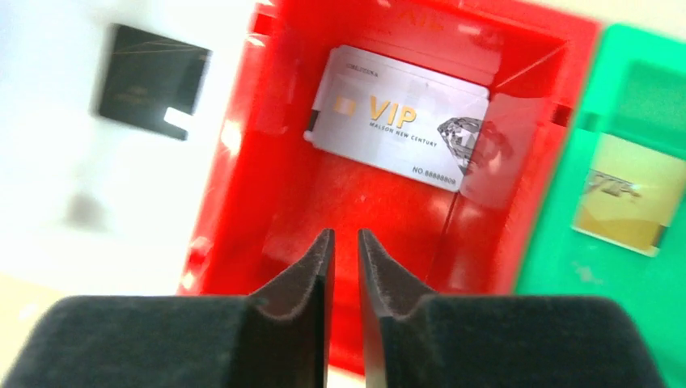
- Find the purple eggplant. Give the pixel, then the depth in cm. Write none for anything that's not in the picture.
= none
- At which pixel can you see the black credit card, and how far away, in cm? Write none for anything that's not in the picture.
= <149, 81>, 20 cm
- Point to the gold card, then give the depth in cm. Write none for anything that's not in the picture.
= <627, 203>, 19 cm
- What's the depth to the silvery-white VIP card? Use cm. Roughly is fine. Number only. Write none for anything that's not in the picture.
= 19
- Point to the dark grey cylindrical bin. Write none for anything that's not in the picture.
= none
